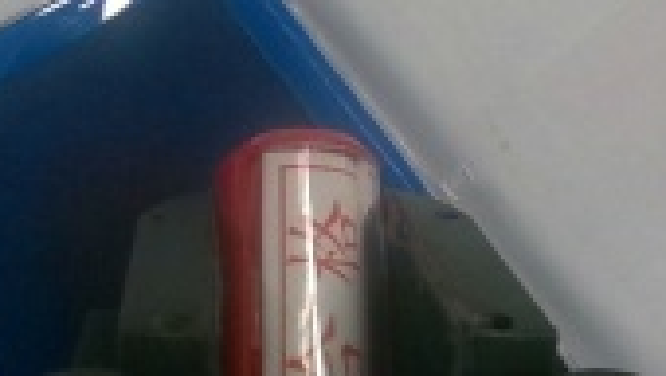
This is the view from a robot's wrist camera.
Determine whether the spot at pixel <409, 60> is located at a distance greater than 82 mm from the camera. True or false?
true
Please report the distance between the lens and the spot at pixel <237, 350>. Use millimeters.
88 mm
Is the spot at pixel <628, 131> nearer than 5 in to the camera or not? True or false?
false
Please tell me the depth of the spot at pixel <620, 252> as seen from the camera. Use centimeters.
16.5 cm
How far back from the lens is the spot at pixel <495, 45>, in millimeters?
177 mm
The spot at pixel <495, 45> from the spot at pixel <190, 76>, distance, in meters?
0.065 m
